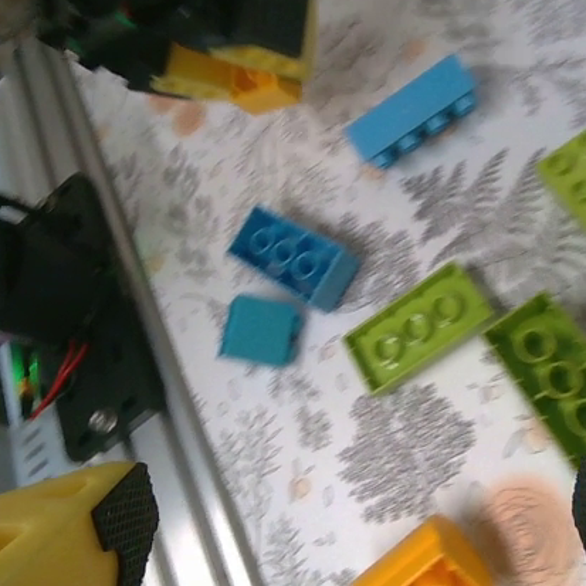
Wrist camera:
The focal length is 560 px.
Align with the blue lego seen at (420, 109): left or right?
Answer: right
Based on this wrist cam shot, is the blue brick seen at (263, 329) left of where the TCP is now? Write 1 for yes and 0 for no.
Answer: 1
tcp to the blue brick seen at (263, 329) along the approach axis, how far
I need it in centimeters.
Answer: 16.4
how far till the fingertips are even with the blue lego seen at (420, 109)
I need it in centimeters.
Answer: 19.9
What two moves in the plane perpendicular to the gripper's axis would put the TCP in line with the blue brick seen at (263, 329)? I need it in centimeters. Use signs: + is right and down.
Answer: [-4.6, 6.8]
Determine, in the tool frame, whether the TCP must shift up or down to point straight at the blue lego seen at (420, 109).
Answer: up
